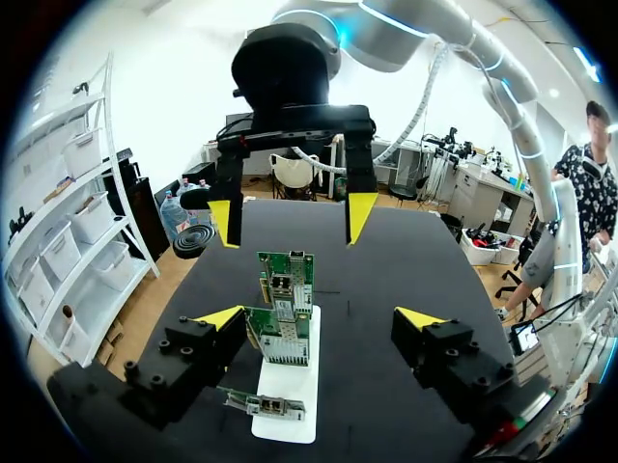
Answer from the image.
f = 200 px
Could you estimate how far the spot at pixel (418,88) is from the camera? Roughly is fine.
205cm
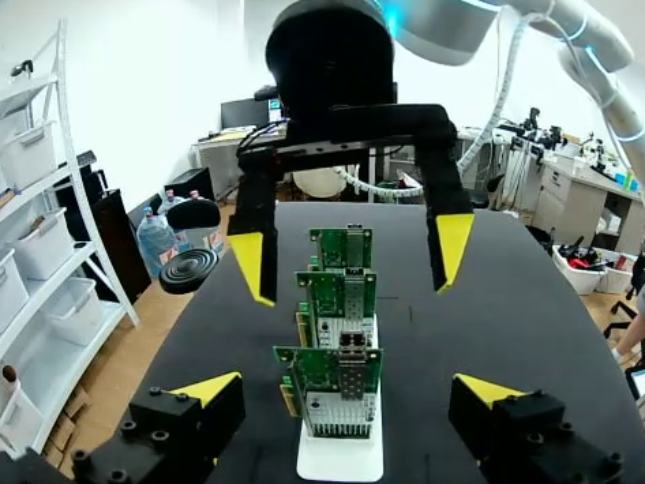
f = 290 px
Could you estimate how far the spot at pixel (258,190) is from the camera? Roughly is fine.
17cm
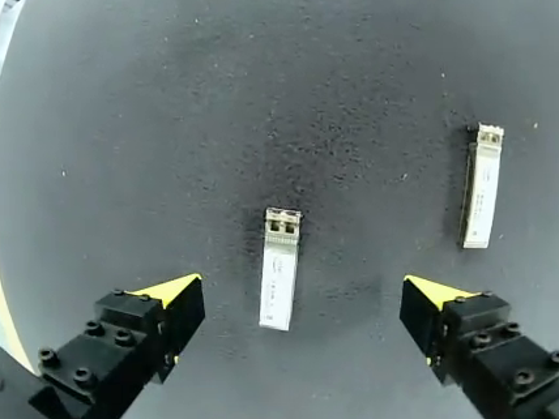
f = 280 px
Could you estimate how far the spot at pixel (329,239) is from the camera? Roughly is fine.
12cm
